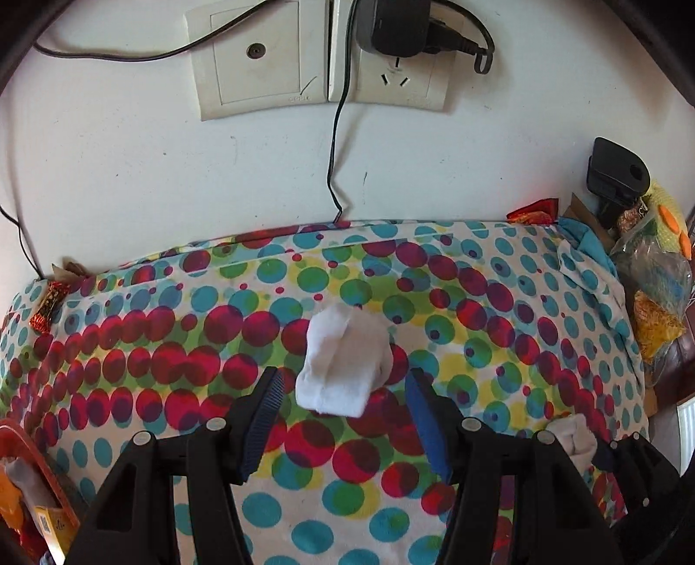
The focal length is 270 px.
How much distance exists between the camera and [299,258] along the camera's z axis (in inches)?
8.35

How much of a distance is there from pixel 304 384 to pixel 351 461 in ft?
0.192

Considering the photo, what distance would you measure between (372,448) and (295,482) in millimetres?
50

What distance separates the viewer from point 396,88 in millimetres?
130

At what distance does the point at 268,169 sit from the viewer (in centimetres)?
17.6

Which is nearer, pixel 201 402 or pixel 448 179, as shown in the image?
pixel 201 402

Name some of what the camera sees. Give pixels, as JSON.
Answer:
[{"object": "charger", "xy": [391, 26]}]

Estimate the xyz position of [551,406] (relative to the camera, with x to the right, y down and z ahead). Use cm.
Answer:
(16.4, 8.3, 15.0)

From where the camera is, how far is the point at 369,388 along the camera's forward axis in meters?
0.123

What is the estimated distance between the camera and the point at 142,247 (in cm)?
20.0

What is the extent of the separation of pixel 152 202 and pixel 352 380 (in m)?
0.206

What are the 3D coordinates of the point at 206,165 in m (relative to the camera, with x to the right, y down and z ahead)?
(-0.100, -0.099, 0.159)

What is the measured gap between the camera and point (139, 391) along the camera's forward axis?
0.144 metres

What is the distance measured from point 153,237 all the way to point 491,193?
33.5 cm

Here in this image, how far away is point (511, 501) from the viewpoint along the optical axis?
115 millimetres

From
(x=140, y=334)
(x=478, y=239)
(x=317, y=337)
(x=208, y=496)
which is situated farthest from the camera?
(x=478, y=239)

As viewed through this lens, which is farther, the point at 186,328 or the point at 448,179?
the point at 448,179

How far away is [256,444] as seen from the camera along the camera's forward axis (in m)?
0.075
